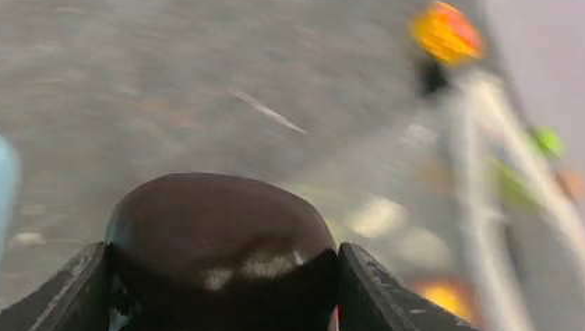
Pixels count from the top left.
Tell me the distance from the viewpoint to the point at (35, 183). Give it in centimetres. 36.4 cm
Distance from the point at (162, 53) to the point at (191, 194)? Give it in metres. 0.332 m
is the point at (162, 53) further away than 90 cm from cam Nope
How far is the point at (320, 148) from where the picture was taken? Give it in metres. 0.519 m
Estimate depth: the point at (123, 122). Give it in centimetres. 41.3 cm
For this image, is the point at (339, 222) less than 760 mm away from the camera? Yep
